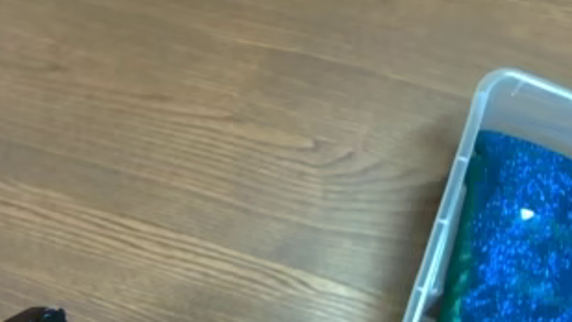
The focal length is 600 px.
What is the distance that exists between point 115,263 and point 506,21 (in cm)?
46.3

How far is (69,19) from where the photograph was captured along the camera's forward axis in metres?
0.638

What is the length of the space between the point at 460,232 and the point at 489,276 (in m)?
0.042

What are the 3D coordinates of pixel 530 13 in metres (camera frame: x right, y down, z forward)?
(0.269, -0.162, 0.628)

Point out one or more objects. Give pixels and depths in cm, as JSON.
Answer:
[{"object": "container", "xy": [428, 300], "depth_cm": 44.4}]

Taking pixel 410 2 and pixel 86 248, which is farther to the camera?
pixel 410 2

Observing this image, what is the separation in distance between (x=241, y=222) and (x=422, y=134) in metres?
0.196

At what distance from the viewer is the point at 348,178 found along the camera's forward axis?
0.575 meters

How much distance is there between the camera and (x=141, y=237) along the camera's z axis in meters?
0.565

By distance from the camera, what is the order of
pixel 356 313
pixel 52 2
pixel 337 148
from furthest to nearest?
pixel 52 2 → pixel 337 148 → pixel 356 313

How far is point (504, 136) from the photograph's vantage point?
473 millimetres

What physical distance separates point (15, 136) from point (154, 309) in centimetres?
21.6

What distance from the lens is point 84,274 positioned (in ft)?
1.826

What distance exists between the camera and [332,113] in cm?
59.7

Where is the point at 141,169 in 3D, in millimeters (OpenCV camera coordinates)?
(-133, 7, 585)

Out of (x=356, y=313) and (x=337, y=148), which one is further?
(x=337, y=148)

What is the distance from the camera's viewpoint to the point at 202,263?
0.555 meters

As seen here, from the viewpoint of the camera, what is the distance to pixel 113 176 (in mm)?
584
